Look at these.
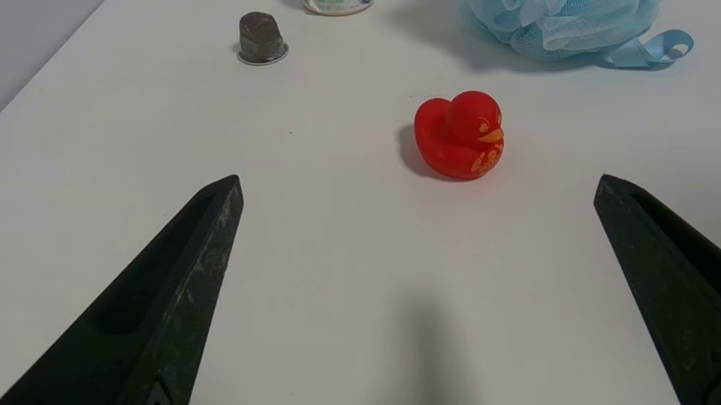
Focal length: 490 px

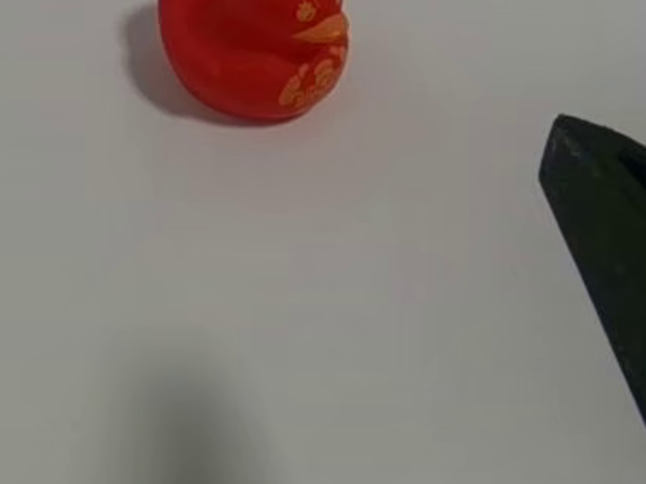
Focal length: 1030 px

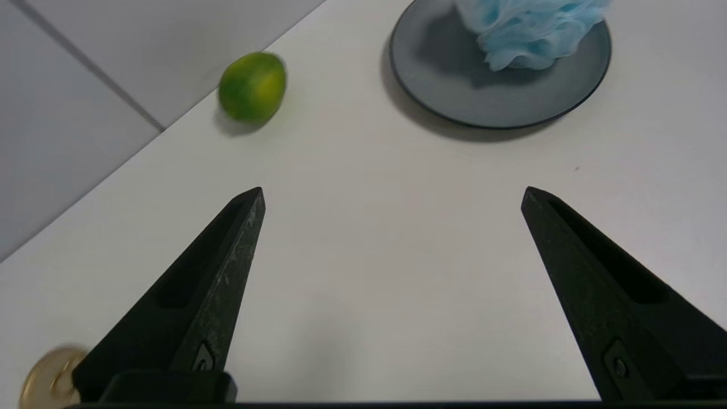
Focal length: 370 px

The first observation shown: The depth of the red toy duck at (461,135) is 233 mm.
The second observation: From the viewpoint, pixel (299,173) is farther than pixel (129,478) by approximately 55 mm.
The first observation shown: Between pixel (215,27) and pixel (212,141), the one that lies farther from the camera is pixel (215,27).
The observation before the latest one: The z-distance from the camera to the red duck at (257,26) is 233 mm.
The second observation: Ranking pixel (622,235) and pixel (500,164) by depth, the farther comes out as pixel (500,164).
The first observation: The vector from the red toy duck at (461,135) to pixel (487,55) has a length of 131 mm.
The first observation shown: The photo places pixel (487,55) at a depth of 336 mm.
